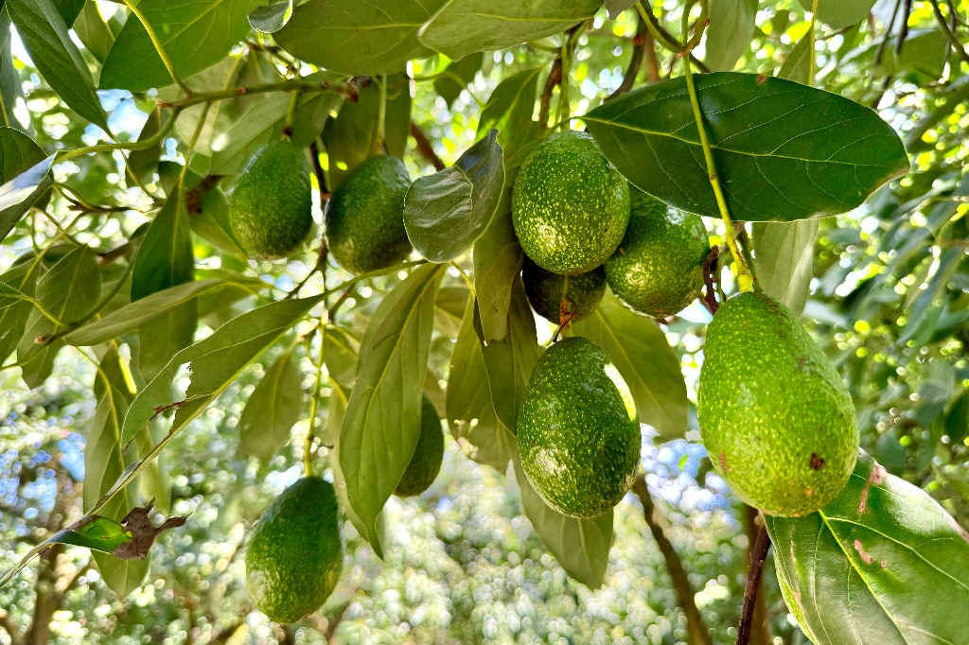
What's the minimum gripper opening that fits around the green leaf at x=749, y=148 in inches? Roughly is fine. Best guess: 3 in.
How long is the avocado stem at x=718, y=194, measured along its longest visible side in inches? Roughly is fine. Looks like 5 in.
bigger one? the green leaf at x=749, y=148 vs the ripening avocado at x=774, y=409 the green leaf
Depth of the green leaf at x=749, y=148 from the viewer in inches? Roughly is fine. Depth: 18 in.
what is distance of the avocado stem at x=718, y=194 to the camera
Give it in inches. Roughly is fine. Approximately 18 in.
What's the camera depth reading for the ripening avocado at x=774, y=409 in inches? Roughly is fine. Approximately 16 in.
